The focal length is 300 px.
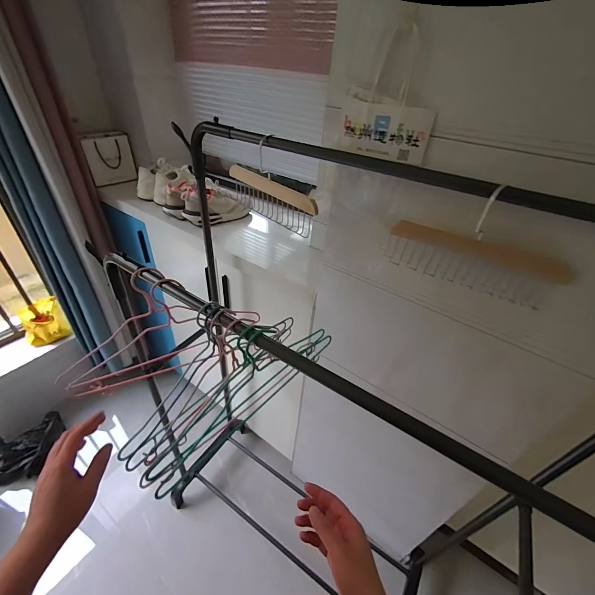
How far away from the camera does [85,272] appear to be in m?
1.294

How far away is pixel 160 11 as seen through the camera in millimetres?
1031

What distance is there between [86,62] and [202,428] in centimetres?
147.8

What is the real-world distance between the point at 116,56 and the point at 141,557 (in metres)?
1.873

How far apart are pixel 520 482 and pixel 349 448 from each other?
1.211 m

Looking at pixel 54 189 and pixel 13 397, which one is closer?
pixel 54 189

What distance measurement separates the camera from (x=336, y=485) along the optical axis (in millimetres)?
1365

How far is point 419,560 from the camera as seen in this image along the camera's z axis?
1081 mm

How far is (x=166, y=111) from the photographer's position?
3.926ft

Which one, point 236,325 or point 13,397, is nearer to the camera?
point 236,325

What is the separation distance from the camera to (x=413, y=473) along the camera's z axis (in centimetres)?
124.9

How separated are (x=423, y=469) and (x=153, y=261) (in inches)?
56.23

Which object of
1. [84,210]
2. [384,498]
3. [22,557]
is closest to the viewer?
[22,557]

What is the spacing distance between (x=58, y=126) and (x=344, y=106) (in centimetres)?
107.0

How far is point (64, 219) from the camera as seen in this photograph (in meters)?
1.117

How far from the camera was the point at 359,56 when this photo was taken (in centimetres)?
47.6

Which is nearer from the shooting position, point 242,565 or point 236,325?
point 236,325

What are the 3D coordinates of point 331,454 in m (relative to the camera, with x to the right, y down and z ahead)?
(0.163, 0.748, 1.402)

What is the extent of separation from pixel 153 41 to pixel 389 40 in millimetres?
1051

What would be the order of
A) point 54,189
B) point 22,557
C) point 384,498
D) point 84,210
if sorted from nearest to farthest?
point 22,557
point 54,189
point 84,210
point 384,498

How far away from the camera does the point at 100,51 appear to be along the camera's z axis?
107.6 centimetres

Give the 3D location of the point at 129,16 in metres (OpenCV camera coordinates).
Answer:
(-0.566, -0.946, 0.992)

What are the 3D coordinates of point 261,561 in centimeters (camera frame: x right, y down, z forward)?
(-13.9, 102.1, 114.1)
